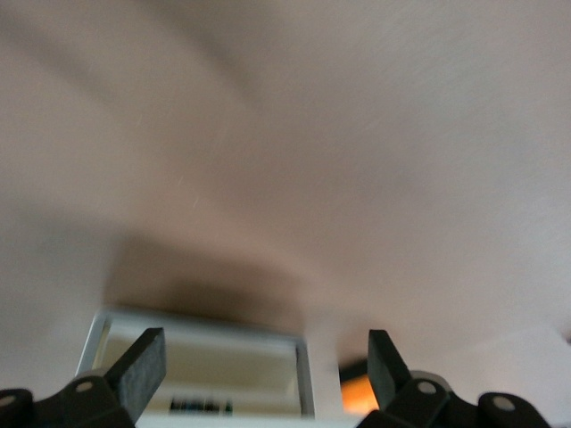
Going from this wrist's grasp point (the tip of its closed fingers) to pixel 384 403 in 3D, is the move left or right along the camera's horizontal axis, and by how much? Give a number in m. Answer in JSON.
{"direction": "right", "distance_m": 0.045}

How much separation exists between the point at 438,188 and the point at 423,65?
0.381ft

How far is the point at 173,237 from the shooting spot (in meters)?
0.34

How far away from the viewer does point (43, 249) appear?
0.34m

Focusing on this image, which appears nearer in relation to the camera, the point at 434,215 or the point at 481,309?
the point at 434,215

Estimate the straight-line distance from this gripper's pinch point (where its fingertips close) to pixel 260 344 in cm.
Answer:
33.8

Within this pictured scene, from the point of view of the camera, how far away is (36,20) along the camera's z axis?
196 mm

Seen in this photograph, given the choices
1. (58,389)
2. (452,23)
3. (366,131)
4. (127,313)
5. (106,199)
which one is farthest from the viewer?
(58,389)

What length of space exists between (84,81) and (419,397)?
0.25 m

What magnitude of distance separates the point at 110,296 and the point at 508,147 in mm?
434

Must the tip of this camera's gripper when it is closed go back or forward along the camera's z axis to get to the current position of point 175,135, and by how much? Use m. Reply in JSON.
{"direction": "forward", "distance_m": 0.089}

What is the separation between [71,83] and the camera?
0.730ft

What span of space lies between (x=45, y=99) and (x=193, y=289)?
24.3 centimetres

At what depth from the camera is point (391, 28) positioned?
20.6 cm

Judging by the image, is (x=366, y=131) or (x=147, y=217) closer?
(x=366, y=131)

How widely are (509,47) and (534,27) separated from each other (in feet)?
0.05

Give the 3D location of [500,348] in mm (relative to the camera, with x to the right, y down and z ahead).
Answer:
(349, 214, 563)

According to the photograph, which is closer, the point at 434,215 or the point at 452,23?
the point at 452,23

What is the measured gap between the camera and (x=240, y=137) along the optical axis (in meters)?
0.26

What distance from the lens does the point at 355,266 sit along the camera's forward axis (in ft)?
1.25

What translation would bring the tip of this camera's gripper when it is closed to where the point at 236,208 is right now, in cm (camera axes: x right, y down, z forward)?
(-3.6, -7.1, 14.5)

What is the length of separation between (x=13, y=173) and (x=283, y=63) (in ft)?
0.75

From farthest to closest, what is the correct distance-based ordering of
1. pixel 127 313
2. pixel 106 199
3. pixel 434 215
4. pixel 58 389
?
pixel 58 389 > pixel 127 313 > pixel 434 215 > pixel 106 199

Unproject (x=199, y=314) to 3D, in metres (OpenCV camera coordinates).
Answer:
(-0.115, 0.125, 0.446)

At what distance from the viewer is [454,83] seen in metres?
0.23

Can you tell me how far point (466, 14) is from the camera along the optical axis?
203 millimetres

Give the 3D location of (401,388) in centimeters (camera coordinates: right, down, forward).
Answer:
(3.7, 5.5, 11.1)
